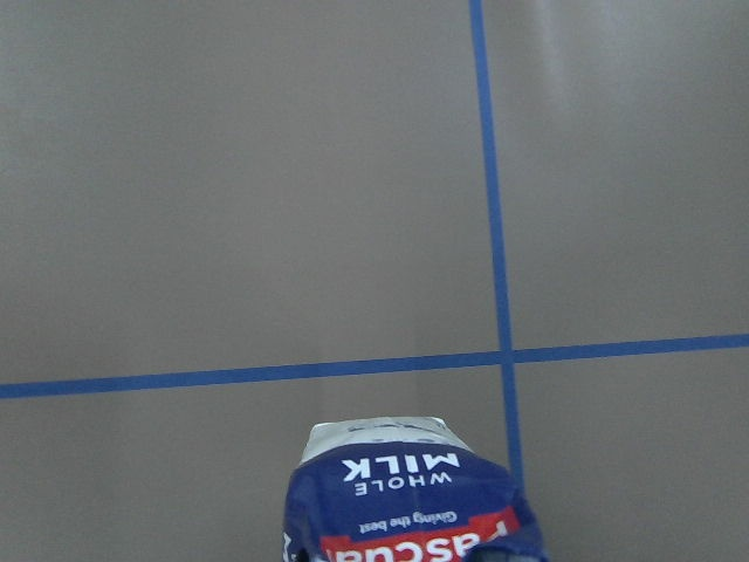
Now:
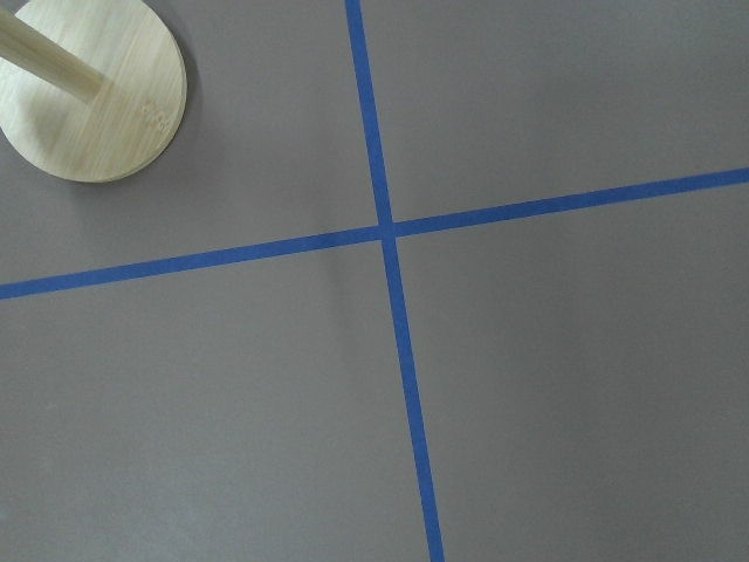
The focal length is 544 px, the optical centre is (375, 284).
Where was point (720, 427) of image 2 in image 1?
out of view
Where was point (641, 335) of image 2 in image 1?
[196, 521]
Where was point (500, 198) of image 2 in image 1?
[70, 372]
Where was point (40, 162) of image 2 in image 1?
out of view
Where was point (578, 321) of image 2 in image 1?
[133, 502]
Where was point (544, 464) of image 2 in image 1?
out of view
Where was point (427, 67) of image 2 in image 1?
[19, 245]
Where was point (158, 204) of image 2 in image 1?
out of view
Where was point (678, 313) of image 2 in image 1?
[234, 501]
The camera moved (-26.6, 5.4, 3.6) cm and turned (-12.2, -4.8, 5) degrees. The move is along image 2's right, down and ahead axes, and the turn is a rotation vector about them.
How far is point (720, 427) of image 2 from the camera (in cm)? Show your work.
Match in image 1: out of view, so can't triangulate
Depth ≈ 38.4 cm
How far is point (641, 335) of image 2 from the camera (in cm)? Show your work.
Match in image 1: (196, 521)
Lens distortion: small
Corrected for the turn = (196, 521) rotated by (12.2, 4.8, -5) degrees = (270, 401)
Parallax in x = 270 - 641 = -371 px
Pixels from centre = 270 - 375 = -105 px
Depth = (focal length × move right - pixels from centre × move ahead) / parallax = (544 × (-26.6) - (-105) × 3.6) / (-371) = (-14470.4 - (-378)) / (-371) = -14092.4 / (-371) = 38.0 cm
